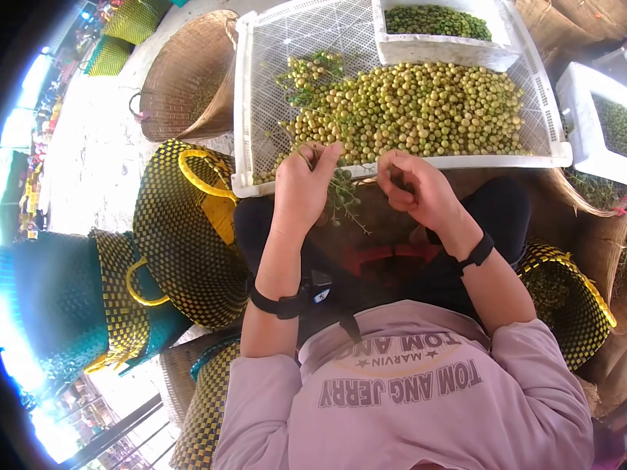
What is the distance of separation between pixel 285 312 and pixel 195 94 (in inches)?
50.13

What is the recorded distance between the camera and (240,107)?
0.547 metres

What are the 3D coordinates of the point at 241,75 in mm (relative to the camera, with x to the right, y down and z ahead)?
(-223, -445, 549)

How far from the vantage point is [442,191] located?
254 mm

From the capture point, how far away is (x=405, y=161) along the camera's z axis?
265 millimetres

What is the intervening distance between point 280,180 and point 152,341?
3.167 feet

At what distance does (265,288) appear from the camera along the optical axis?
0.294 meters

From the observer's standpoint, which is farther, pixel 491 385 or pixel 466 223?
pixel 466 223

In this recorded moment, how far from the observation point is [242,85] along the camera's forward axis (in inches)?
21.47

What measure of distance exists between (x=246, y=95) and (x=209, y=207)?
757 mm

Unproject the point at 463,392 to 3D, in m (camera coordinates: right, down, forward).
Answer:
(0.133, 0.148, 0.155)

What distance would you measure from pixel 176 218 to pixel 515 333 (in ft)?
4.244

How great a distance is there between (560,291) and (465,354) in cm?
102.9

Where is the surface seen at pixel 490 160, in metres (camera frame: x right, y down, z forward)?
(0.358, -0.163, 0.383)

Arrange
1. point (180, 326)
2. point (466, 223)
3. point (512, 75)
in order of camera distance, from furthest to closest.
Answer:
point (180, 326) > point (512, 75) > point (466, 223)

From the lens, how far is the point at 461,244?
0.270m

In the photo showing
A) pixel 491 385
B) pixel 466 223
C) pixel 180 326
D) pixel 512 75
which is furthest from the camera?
pixel 180 326

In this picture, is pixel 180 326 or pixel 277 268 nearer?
pixel 277 268

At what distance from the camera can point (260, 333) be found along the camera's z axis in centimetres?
31.0

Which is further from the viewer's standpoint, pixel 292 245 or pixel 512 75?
pixel 512 75

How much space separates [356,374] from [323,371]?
43 mm

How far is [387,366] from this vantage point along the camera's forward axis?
0.210m

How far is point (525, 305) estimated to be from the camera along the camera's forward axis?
0.232 metres
